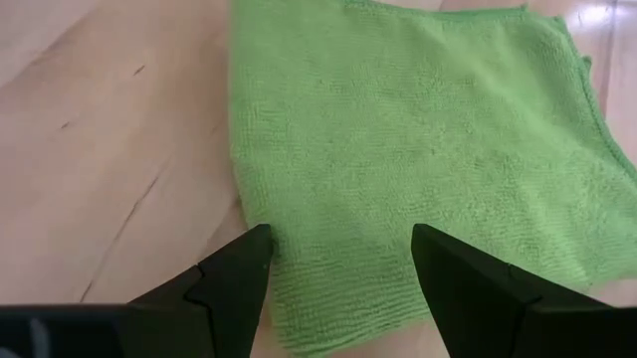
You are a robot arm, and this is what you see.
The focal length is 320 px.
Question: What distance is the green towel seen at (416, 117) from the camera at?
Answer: 15.2 cm

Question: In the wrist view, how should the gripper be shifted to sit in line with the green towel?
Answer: right by 3.7 cm / up by 3.0 cm

